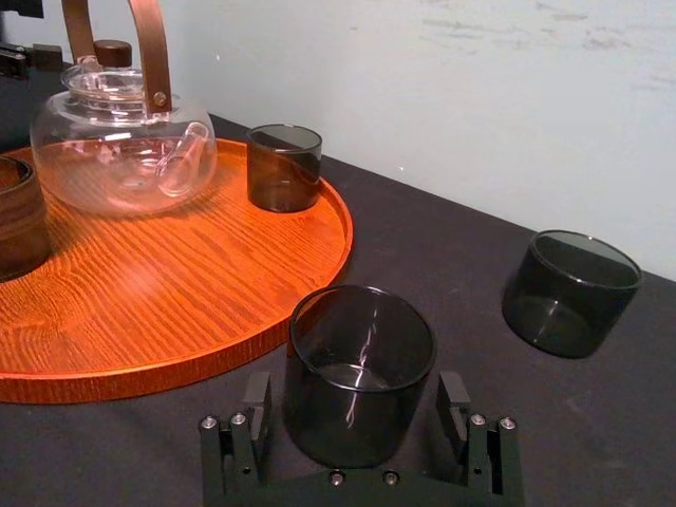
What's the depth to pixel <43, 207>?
~26.8cm
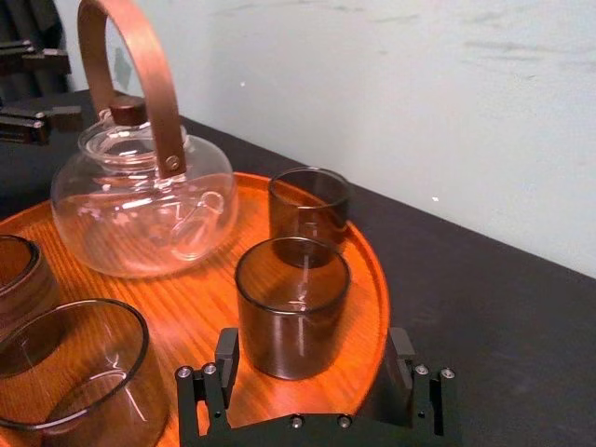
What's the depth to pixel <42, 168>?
~45.2cm
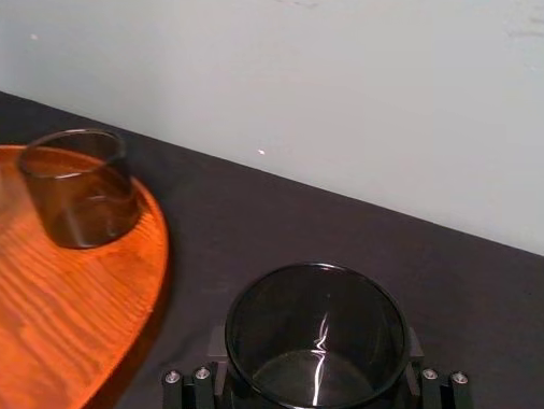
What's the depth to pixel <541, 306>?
~26.2cm
